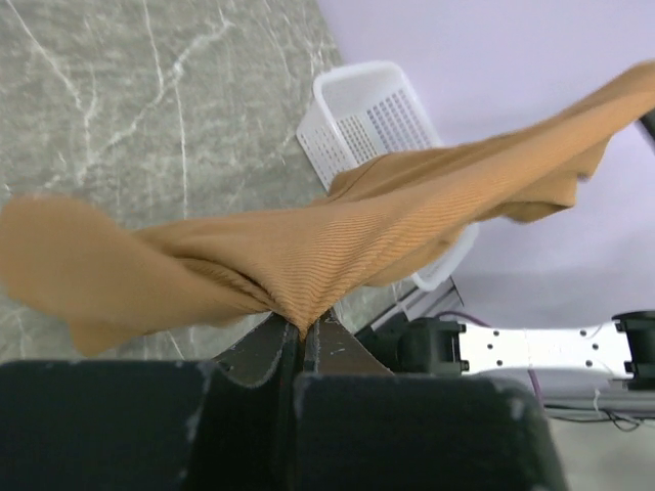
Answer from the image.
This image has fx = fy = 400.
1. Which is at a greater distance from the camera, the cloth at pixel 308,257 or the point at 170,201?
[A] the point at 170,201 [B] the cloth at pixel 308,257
[A]
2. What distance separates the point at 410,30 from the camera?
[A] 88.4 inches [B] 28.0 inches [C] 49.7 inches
[B]
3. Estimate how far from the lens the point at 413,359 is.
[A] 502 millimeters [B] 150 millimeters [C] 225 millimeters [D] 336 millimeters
[A]
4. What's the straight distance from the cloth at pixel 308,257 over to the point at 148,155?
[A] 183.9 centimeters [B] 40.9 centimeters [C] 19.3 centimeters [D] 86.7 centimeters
[B]
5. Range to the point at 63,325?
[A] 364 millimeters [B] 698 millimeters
[A]
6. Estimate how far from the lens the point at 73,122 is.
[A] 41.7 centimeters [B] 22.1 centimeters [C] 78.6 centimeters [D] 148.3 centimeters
[A]
